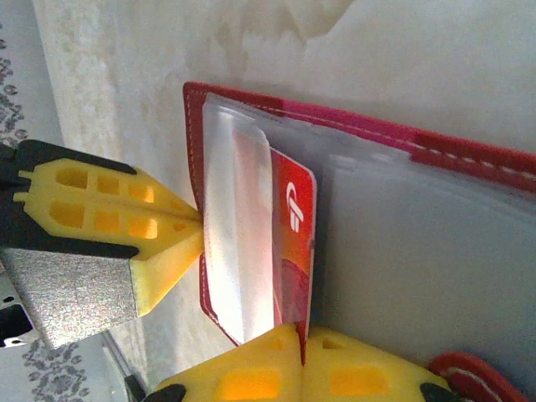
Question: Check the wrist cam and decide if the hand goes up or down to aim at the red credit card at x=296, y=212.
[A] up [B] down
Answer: A

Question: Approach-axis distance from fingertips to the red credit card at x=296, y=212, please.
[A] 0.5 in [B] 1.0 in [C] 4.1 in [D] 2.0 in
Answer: A

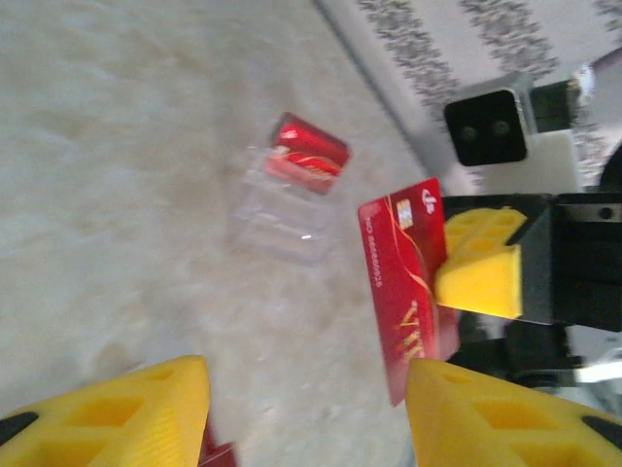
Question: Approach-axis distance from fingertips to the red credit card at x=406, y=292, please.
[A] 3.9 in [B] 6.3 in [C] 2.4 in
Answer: C

